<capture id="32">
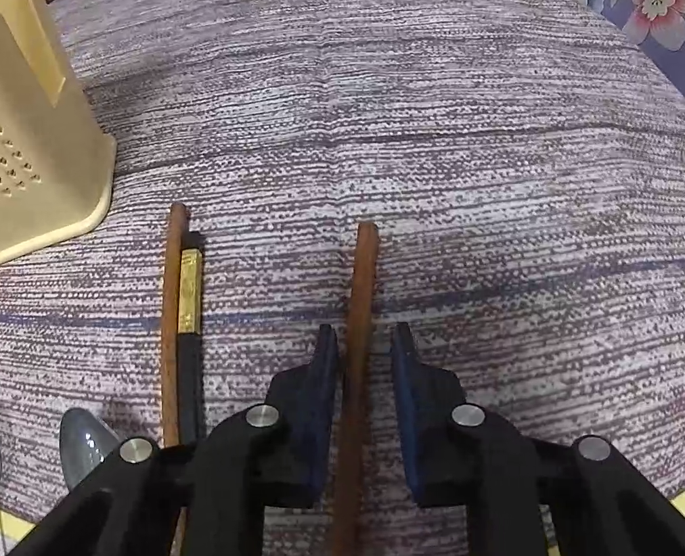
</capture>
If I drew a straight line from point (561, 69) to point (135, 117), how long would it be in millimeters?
Roughly 241 mm in a straight line.
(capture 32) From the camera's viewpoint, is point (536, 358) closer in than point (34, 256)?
Yes
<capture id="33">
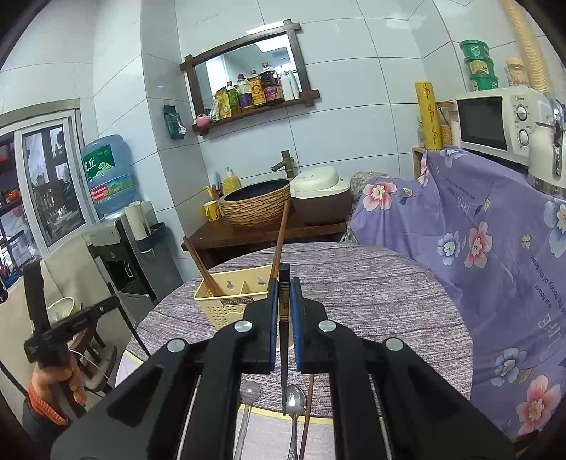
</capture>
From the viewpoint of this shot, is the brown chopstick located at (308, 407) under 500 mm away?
Yes
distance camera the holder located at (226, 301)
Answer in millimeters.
315 mm or so.
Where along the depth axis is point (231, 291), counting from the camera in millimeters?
Estimated at 388 mm.
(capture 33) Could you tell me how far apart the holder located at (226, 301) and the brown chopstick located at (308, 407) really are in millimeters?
Looks like 214 mm.
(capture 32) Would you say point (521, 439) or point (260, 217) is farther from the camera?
I think point (260, 217).
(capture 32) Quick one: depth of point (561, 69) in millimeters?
Depth: 189 mm.
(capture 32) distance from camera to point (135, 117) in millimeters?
I'd say 197 mm.
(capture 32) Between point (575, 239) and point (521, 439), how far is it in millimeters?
97 mm or so.
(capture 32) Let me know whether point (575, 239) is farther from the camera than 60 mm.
Yes
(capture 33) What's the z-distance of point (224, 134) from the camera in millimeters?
1223 mm.
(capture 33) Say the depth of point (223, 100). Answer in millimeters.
I'd say 1050 mm.
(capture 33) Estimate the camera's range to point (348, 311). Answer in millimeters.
Estimated at 418 mm.
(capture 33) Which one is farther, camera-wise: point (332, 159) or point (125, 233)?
It would be point (332, 159).
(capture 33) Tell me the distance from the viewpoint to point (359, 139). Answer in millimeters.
That's 1111 mm.
